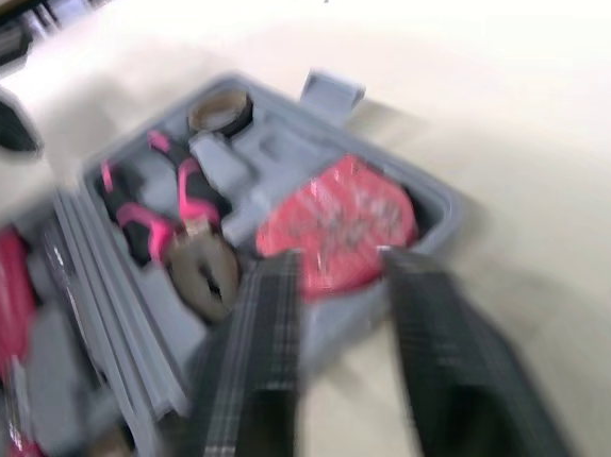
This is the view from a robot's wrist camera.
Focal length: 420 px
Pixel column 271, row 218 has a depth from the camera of 164 millimeters.
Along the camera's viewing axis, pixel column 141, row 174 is 237 millimeters out.
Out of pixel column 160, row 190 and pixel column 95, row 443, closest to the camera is pixel column 95, row 443.
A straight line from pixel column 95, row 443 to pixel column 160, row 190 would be 127 millimeters long.
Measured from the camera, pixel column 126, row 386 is 143 millimeters away.
